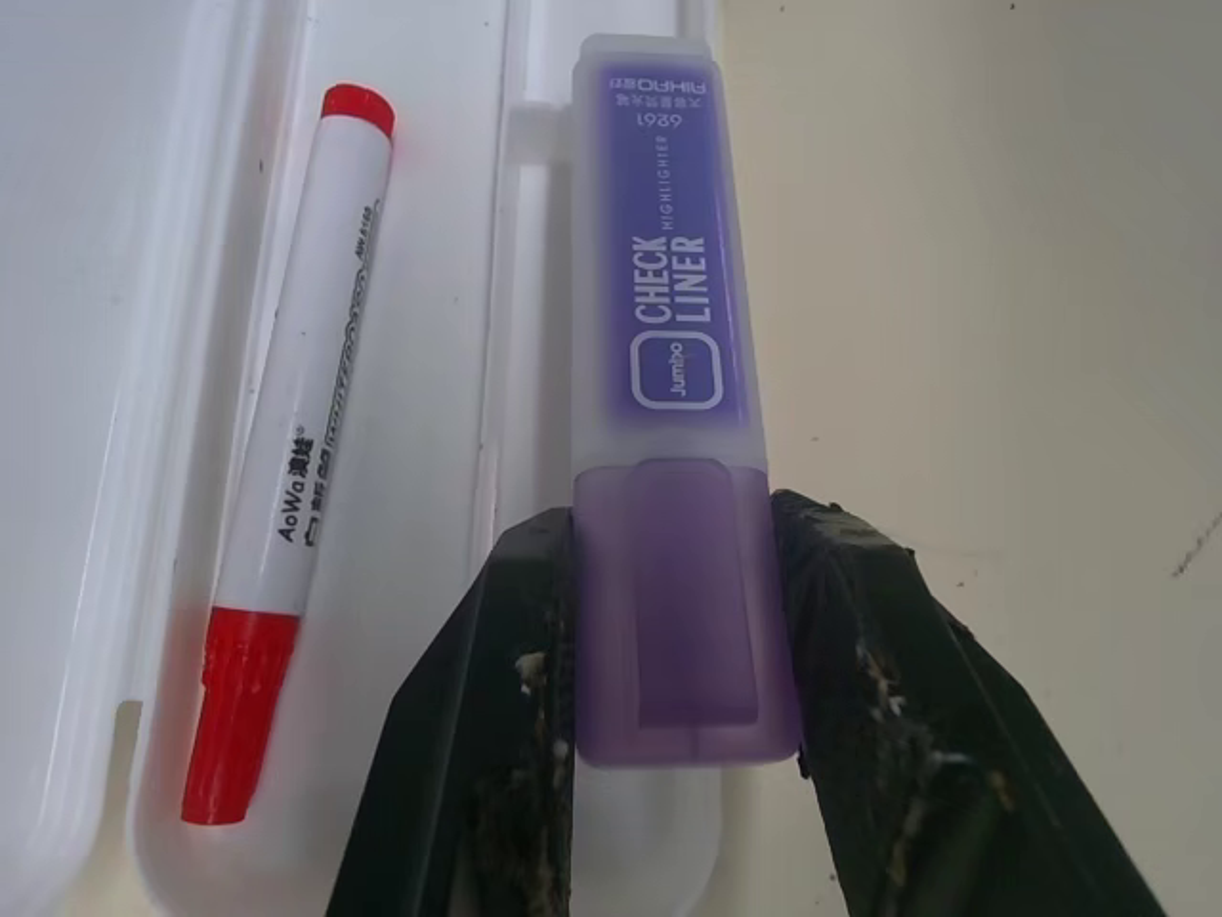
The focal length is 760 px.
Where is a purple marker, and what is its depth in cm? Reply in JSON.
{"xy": [684, 679], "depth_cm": 8.1}
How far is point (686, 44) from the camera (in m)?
0.12
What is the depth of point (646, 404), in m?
0.10
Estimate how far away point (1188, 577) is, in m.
0.14
